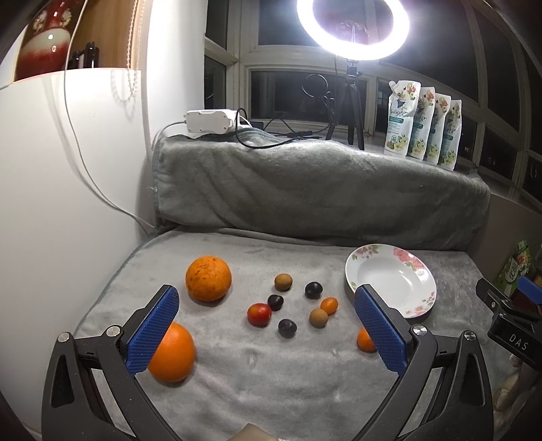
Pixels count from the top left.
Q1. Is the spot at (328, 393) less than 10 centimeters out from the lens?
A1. No

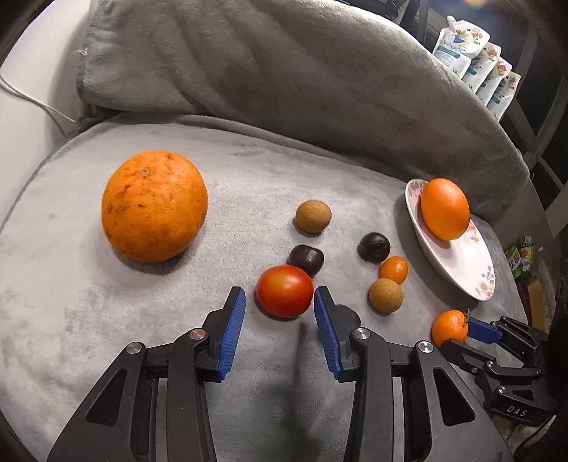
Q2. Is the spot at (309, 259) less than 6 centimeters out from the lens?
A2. No

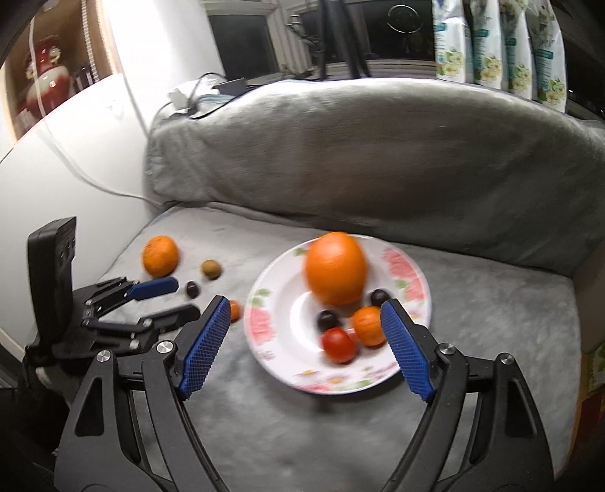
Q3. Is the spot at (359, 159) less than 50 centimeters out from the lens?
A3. Yes

